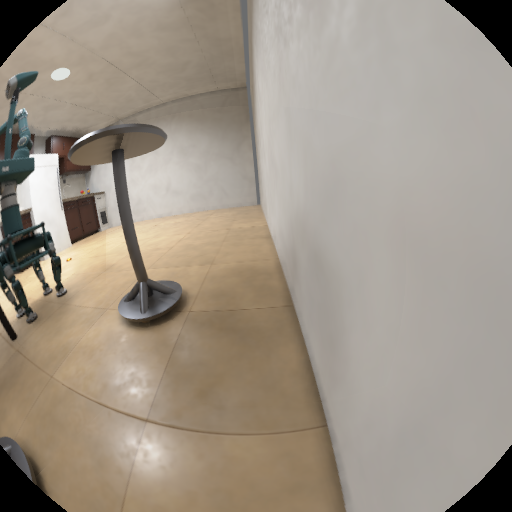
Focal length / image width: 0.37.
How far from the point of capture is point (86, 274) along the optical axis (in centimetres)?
111.0

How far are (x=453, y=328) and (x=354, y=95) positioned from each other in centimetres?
21.8

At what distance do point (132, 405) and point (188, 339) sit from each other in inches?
11.11

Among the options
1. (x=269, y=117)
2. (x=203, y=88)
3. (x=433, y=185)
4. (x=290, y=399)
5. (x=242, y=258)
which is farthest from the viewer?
(x=203, y=88)

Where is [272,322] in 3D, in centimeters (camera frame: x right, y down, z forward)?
(5.4, 22.0, 60.5)

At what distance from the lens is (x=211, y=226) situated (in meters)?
2.161

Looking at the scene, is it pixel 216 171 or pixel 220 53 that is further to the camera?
pixel 216 171

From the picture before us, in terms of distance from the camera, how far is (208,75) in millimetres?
2198

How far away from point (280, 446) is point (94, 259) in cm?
211.3

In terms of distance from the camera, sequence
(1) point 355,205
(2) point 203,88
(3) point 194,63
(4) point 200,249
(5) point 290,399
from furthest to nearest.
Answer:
(2) point 203,88 → (3) point 194,63 → (4) point 200,249 → (5) point 290,399 → (1) point 355,205

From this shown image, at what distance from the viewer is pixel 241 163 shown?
135.49 inches

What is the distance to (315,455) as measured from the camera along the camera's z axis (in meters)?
0.204

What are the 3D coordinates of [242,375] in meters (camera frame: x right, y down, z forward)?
(-0.034, 0.301, 0.418)

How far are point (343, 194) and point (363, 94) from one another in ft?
0.412

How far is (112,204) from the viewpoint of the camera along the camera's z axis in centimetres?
361.8

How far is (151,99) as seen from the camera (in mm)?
2522

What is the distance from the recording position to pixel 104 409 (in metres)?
0.264

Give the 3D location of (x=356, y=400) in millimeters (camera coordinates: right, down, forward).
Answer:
(131, 188, 175)

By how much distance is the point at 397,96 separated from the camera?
0.077 meters

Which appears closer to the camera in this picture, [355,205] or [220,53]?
[355,205]

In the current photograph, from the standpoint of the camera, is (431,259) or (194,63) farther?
(194,63)

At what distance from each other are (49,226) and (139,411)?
3770mm

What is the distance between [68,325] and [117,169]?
0.746 metres
